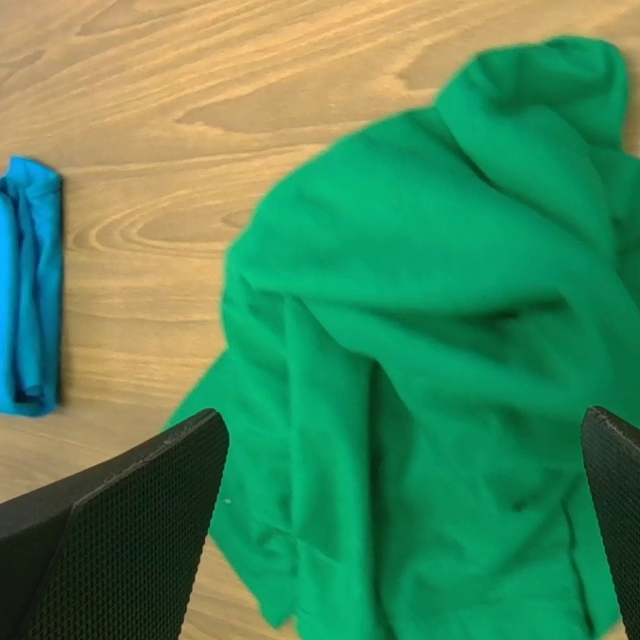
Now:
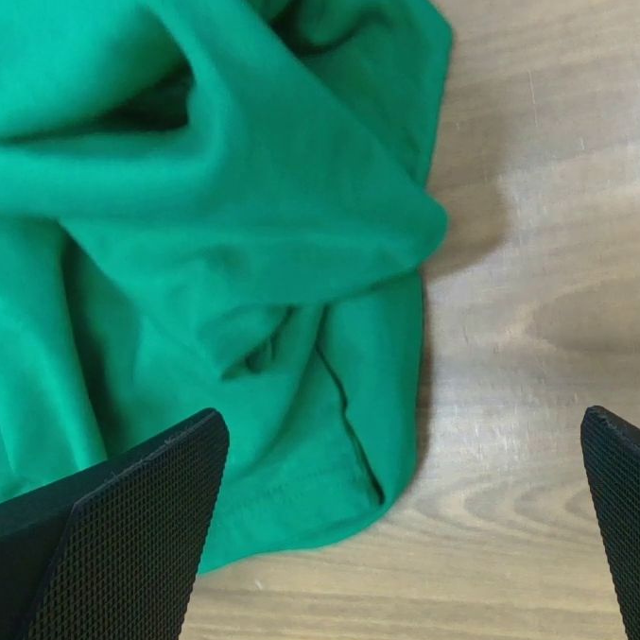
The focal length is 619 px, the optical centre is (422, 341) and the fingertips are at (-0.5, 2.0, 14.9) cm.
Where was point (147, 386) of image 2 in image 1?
[410, 491]
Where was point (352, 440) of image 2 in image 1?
[574, 575]
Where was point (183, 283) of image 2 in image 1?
[474, 429]
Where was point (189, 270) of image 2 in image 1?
[481, 420]
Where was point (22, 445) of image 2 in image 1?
[305, 518]
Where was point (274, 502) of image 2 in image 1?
[493, 610]
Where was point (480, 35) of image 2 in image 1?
out of view
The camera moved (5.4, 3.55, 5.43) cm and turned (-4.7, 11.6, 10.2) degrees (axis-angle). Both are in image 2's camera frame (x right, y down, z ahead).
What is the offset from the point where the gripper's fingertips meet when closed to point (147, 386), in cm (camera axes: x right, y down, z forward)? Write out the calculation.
Same point in image 1: (410, 491)
Lens distortion: small
Without the rotation = (410, 491) rotated by (4.7, -11.6, -10.2) degrees = (307, 452)
Parallax in x = 307 − 147 = 160 px
Pixels from centre = 307 − 422 = -115 px
Depth = (focal length × move right − pixels from centre × move ahead) / parallax = (619 × 5.4 − (-115) × 5.43) / 160 = (3342.6 − (-624.45)) / 160 = 3967.05 / 160 = 24.8 cm
Right of the camera = (x − centre x) × depth / focal length = (147 − 422) × 24.8 / 619 = -11.0 cm
Down from the camera = (y − centre y) × depth / focal length = (386 − 341) × 24.8 / 619 = 1.8 cm
From the fingertips = (right, down, depth) − fingertips = (-11.0, 1.8, 24.8) − (-0.5, 2.0, 14.9) = (-10.5, -0.2, 9.9) cm
Between the fingers? no
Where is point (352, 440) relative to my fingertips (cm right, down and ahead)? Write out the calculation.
Same point in image 1: (574, 575)
Lens distortion: small
Without the rotation = (574, 575) rotated by (4.7, -11.6, -10.2) degrees = (476, 494)
Parallax in x = 476 − 352 = 124 px
Pixels from centre = 476 − 422 = 54 px
Depth = (focal length × move right − pixels from centre × move ahead) / parallax = (619 × 5.4 − 54 × 5.43) / 124 = (3342.6 − 293.22) / 124 = 3049.38 / 124 = 24.6 cm
Right of the camera = (x − centre x) × depth / focal length = (352 − 422) × 24.6 / 619 = -2.8 cm
Down from the camera = (y − centre y) × depth / focal length = (440 − 341) × 24.6 / 619 = 3.9 cm
From the fingertips = (right, down, depth) − fingertips = (-2.8, 3.9, 24.6) − (-0.5, 2.0, 14.9) = (-2.3, 1.9, 9.7) cm
Between the fingers? no
